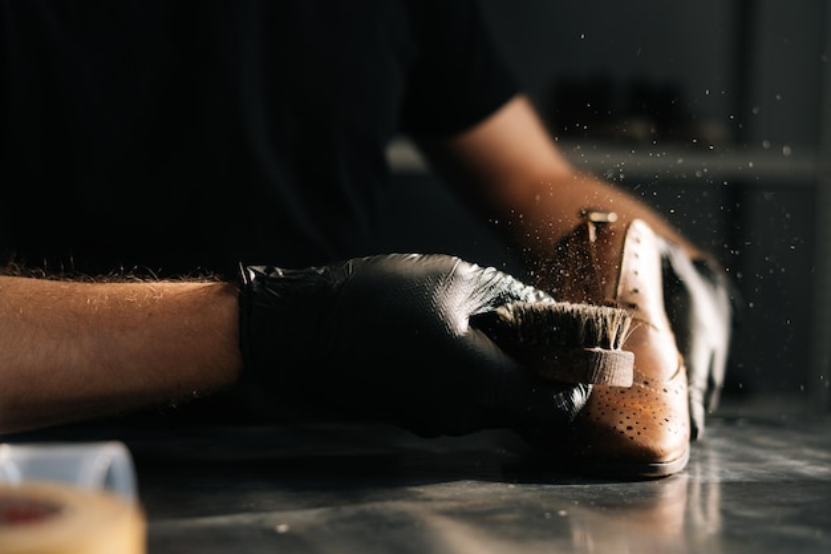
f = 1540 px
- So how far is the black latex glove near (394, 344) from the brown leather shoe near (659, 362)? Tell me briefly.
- About 0.184 metres apart.
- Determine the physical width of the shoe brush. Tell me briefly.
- Approximately 0.045 metres.
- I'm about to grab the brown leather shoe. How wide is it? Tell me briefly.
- About 0.108 metres, judging by the image.
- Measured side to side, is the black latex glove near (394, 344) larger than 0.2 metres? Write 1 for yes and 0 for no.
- 0
